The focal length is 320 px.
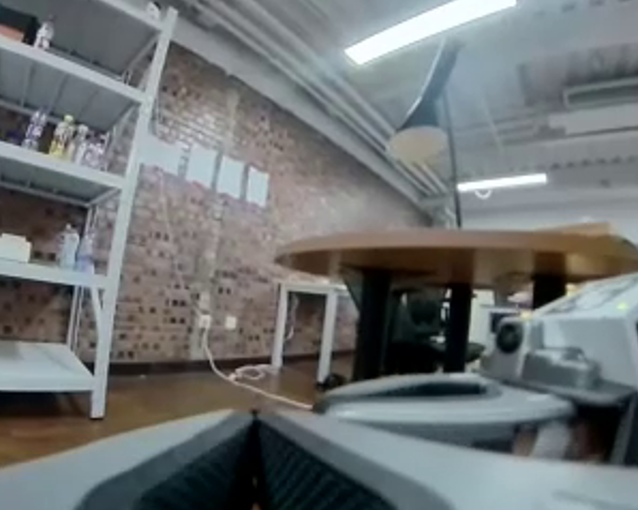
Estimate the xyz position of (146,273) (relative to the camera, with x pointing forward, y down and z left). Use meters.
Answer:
(1.683, 0.109, 0.987)

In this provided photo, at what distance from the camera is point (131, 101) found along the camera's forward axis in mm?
1165

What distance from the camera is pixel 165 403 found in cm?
131.8

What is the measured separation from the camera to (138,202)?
1641mm

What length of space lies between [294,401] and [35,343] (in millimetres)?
1382

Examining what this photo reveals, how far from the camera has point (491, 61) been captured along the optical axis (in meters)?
2.591

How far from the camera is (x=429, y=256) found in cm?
48.8

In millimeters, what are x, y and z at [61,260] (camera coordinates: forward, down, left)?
(1062, 24, 1056)

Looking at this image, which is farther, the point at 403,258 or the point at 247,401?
the point at 247,401

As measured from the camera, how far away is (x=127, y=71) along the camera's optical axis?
1.449m

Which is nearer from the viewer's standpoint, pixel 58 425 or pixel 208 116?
pixel 58 425

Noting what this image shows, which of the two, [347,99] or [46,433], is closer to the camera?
[46,433]

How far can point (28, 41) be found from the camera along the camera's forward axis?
0.795m

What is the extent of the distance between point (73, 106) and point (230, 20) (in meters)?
1.295

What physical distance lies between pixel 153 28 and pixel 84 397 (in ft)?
5.673

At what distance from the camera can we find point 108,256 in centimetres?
150.6

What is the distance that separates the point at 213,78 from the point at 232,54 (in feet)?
1.104
